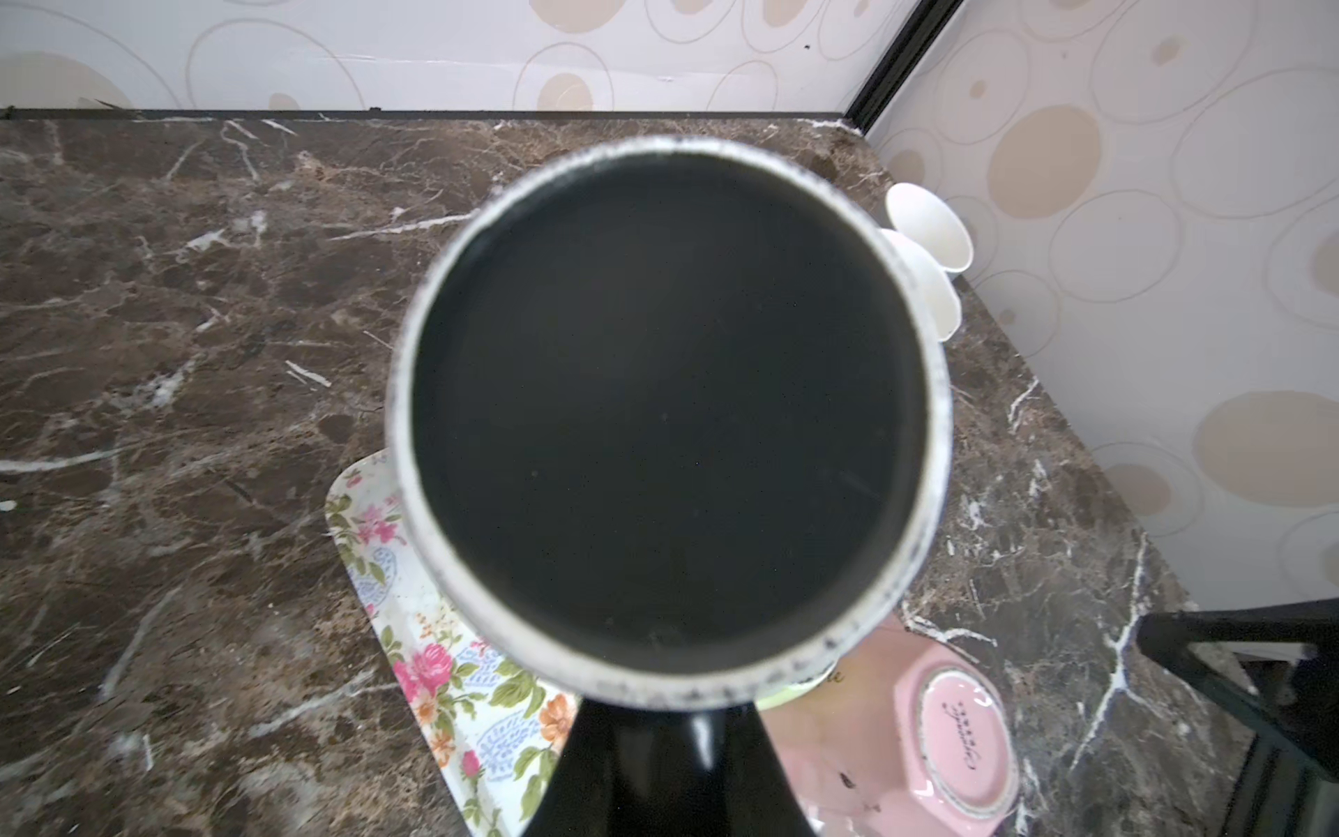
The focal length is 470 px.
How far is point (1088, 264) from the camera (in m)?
0.505
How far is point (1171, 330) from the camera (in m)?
0.465
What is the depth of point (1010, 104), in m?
0.523
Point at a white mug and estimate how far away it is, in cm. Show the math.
Location: (923, 216)
Edges: (889, 189), (972, 260)
Span in the image = √((972 - 889)² + (260 - 189)²) = 109 px
Physical span ≈ 8.3 cm
Depth = focal length × physical span / span in the image = 470 × 8.3 / 109 = 35.8 cm
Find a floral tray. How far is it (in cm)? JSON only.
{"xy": [495, 719], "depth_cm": 22.5}
